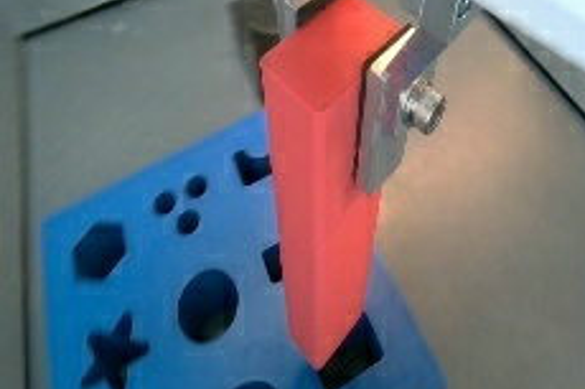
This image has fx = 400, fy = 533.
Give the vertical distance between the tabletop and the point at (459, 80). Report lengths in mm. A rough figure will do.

~0 mm

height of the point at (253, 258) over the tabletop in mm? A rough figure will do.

~50 mm

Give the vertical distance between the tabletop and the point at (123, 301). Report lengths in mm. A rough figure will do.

~50 mm

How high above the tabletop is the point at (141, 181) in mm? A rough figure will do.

~50 mm

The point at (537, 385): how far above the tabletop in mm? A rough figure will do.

~0 mm

